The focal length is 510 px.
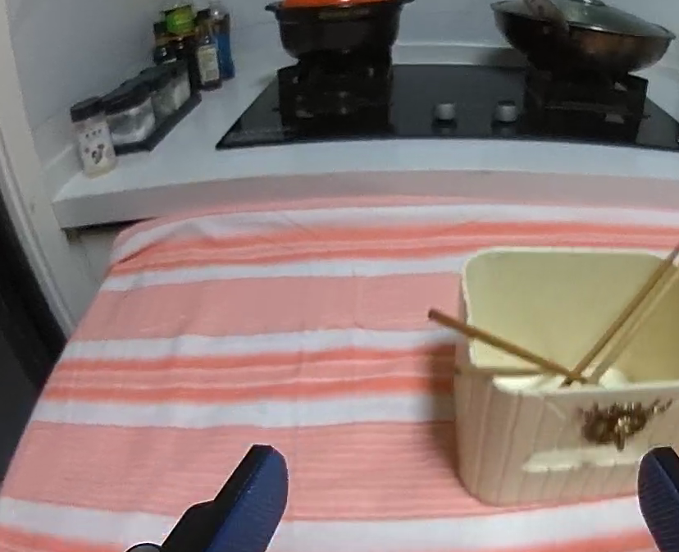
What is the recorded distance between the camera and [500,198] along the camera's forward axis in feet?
1.963

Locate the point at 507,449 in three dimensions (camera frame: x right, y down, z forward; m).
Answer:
(0.094, 0.100, 0.267)

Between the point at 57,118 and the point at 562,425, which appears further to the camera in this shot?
the point at 57,118

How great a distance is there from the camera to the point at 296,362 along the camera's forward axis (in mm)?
440

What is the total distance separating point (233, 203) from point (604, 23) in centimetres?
60.2

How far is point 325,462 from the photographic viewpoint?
354mm

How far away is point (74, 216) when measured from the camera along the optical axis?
0.682 m

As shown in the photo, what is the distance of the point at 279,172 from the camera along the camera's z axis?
0.625 metres

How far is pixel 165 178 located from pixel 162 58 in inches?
16.86

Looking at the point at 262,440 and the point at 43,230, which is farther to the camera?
the point at 43,230

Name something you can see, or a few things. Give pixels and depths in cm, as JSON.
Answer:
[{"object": "chopsticks", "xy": [631, 305], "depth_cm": 32.2}, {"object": "cloth", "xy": [317, 365], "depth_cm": 43.2}, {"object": "striped cloth-covered counter", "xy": [268, 348], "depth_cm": 45.7}, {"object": "cream square plastic holder", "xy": [588, 431], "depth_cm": 24.7}]

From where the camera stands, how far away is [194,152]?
0.721 metres

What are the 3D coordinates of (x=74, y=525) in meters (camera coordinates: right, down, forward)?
(-0.221, 0.182, 0.325)

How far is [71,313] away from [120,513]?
0.492m

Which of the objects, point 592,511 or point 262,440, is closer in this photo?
point 592,511

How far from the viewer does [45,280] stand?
0.685 meters

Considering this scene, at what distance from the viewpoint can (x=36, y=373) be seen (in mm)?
815

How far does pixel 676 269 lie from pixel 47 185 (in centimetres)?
78.0
